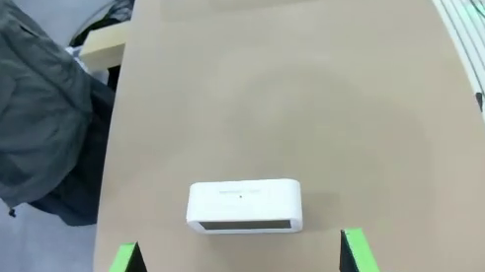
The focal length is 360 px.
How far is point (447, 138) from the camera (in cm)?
45.9
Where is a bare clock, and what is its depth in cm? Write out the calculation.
Pixel: (244, 206)
Endpoints: (186, 208), (301, 205)
Apparent span = √((301 − 186)² + (208 − 205)²) = 115 px
Physical span ≈ 13.3 cm
Distance from the camera = focal length × physical span / apparent span = 360 × 13.3 / 115 = 41.6 cm
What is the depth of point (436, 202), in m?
0.425
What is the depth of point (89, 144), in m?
0.777
